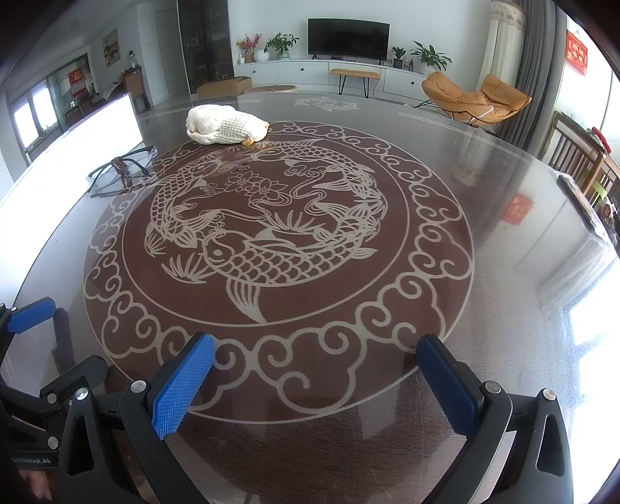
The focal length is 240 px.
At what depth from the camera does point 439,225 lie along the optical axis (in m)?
0.165

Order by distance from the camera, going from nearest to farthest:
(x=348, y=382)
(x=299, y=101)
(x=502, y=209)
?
1. (x=348, y=382)
2. (x=502, y=209)
3. (x=299, y=101)

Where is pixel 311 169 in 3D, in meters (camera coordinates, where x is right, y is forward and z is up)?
(-0.002, 0.206, 0.088)

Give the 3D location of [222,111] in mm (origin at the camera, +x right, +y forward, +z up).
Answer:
(-105, 218, 178)

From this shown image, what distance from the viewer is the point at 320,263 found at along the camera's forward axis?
14.3 cm

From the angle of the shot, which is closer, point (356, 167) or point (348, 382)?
point (348, 382)

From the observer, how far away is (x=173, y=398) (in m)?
0.065

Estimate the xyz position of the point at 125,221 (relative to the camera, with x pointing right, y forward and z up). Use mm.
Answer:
(-180, 172, 43)

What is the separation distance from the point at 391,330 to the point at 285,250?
79mm

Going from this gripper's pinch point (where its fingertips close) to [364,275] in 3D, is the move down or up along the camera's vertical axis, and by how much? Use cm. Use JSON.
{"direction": "up", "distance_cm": 3.1}

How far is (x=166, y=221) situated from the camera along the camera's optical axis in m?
0.169

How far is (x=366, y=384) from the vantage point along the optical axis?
10.2 centimetres

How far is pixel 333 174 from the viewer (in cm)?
20.0

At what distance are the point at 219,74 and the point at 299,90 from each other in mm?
1167

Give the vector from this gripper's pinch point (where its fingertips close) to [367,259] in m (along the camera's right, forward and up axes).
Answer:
(0.032, 0.016, 0.041)

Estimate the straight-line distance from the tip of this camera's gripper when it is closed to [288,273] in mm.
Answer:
37

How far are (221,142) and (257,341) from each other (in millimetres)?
240

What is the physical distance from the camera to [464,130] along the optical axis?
32.3 cm

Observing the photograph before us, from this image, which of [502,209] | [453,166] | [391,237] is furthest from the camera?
[453,166]

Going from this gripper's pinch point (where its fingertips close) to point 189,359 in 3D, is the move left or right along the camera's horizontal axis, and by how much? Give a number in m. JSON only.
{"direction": "left", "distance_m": 0.053}

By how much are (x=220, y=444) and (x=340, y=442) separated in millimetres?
56

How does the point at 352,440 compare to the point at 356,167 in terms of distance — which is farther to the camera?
the point at 356,167

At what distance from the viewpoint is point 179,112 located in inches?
15.39

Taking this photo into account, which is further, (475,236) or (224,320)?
(475,236)

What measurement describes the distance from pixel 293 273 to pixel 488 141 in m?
0.443

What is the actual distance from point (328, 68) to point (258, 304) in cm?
278.4

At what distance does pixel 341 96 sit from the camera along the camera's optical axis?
0.384 m
